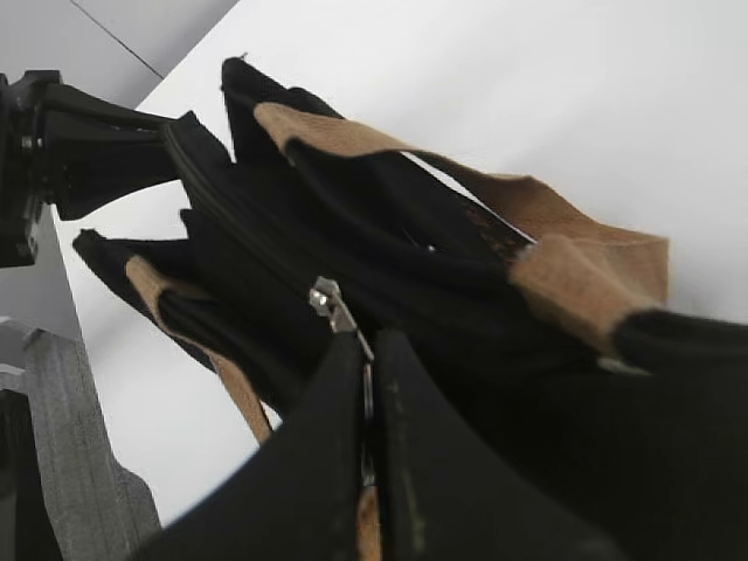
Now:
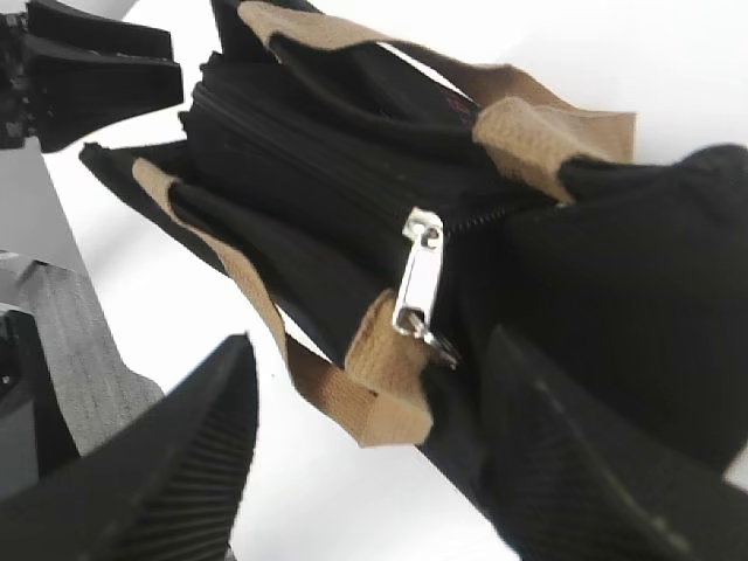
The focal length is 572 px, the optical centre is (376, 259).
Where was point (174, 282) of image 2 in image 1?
[173, 366]
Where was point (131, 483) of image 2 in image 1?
on the gripper
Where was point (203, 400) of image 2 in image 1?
on the gripper
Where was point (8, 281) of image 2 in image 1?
[18, 341]
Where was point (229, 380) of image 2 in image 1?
on the gripper
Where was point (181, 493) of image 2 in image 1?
on the gripper
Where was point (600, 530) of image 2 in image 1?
on the gripper
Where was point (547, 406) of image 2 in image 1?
on the gripper
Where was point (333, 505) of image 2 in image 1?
out of view
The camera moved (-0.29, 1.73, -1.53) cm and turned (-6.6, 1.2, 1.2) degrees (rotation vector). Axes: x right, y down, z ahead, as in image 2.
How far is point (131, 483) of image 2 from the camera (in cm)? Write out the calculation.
In image 1: it moves with the camera, so can't triangulate
Depth: about 6.9 cm
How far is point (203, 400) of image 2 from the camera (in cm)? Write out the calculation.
In image 1: it moves with the camera, so can't triangulate
Depth: about 9.0 cm
